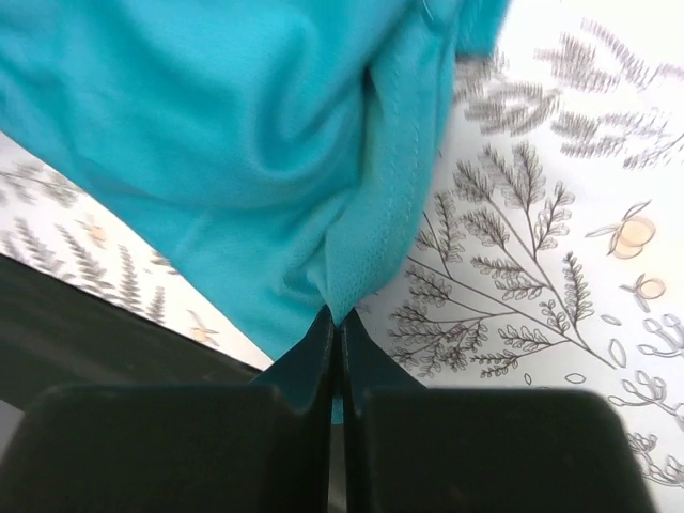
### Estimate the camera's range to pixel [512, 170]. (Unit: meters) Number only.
0.139

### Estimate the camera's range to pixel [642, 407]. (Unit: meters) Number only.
0.149

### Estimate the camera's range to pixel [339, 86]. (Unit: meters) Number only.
0.126

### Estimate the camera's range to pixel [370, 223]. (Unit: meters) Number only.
0.142

